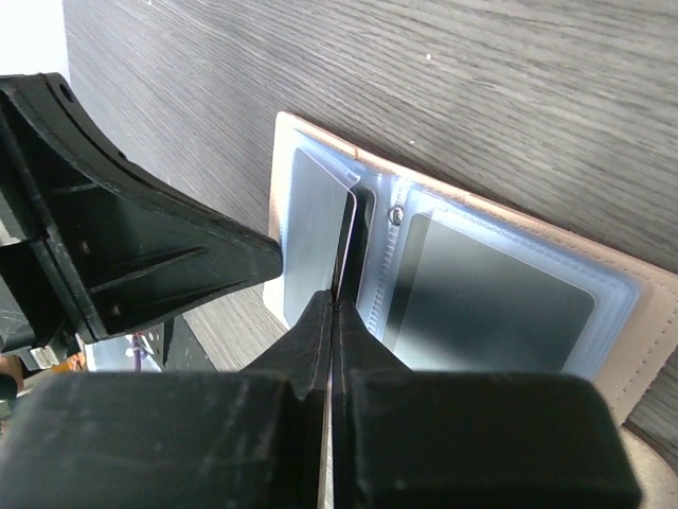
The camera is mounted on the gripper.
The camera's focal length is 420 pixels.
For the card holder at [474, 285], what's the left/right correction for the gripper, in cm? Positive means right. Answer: 4.1
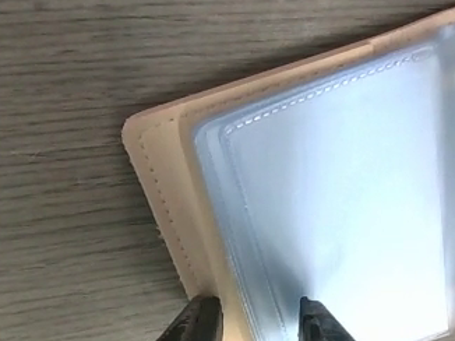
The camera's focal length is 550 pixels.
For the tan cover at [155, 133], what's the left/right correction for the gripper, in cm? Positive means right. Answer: -2.2
